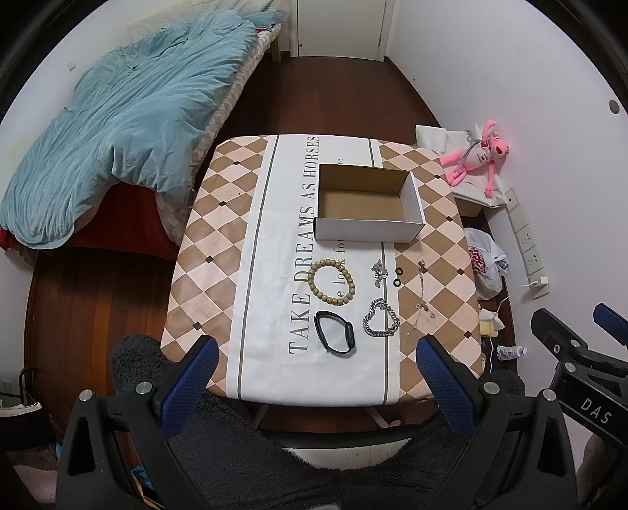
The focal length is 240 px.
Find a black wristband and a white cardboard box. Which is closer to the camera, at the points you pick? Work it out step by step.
Black wristband: at (349, 337), depth ≈ 35.7 cm
White cardboard box: at (371, 204), depth ≈ 45.5 cm
Comparison: 35.7 < 45.5
Closer to the camera: black wristband
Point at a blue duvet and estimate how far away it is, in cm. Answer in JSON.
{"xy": [138, 114], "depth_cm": 36.3}
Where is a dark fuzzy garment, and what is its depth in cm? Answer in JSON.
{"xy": [234, 466], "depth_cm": 22.2}
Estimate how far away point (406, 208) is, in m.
0.434
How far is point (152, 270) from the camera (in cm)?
86.2
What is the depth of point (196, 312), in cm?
37.0
